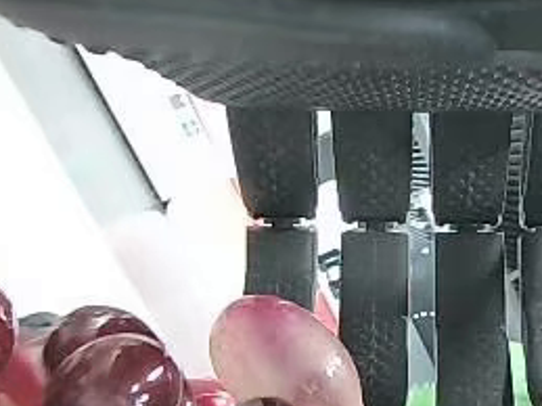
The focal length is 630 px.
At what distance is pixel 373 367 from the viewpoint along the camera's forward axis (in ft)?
0.427

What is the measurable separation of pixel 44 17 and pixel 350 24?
0.089ft

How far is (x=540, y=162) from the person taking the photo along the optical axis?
118 millimetres

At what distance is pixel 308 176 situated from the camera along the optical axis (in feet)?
0.449

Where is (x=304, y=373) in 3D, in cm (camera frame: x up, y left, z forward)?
(-3.0, -0.6, 11.1)

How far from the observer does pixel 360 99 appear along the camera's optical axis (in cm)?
8.9

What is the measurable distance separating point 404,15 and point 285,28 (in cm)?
1.1

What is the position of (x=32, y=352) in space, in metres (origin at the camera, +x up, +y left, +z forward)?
(-0.022, 0.033, 0.097)

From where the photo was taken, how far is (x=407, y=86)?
0.081m

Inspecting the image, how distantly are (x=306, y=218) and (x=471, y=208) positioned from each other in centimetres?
3.7

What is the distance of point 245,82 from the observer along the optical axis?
8.7 cm

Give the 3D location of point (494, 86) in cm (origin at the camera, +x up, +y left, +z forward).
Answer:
(1.4, -2.7, 7.7)

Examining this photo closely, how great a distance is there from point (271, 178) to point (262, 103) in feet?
0.114

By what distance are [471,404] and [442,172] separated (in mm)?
49

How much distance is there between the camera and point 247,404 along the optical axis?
0.090 metres

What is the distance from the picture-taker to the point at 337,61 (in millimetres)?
65

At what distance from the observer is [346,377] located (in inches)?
4.63

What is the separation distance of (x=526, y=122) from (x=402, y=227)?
38 millimetres
